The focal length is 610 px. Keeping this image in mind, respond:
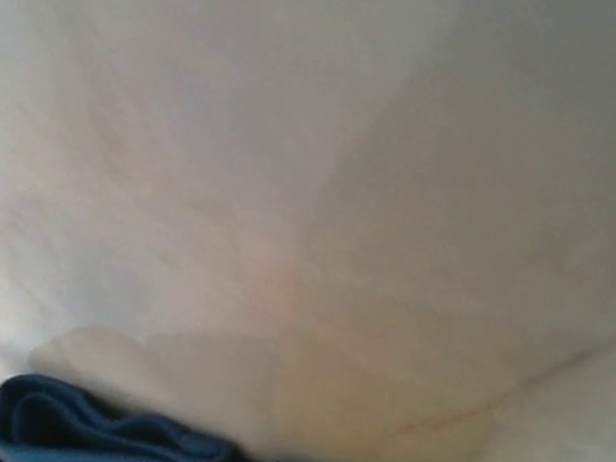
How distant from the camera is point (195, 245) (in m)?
0.063

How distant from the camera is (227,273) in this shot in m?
0.064

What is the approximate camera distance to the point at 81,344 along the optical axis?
0.089m

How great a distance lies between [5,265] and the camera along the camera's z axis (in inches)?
3.32

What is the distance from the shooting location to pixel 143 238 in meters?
0.064

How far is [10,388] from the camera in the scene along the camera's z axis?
0.106 metres

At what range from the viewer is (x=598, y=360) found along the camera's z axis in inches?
2.02

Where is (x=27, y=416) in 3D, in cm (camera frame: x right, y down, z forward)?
(-5.1, 3.4, 10.5)

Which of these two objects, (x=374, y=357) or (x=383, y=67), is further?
(x=374, y=357)

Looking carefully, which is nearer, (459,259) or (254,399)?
(459,259)

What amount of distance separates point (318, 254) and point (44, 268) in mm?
42

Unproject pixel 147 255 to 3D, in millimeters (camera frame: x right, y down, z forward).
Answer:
(-18, 3, 66)

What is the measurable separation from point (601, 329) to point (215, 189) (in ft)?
0.116

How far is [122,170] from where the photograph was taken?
6.4cm

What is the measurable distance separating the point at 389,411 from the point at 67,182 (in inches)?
1.79

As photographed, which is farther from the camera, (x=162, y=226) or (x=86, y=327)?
(x=86, y=327)

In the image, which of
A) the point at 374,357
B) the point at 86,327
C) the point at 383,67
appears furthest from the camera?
the point at 86,327

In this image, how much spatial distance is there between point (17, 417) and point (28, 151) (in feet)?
0.196

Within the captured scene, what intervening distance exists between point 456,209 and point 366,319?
0.017 meters

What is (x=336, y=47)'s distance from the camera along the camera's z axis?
44 millimetres

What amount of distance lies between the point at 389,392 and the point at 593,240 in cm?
3.0

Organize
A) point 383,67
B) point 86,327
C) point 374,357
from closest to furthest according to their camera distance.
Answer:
point 383,67, point 374,357, point 86,327

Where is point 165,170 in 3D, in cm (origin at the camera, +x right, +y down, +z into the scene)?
(-1.4, -0.6, 6.0)
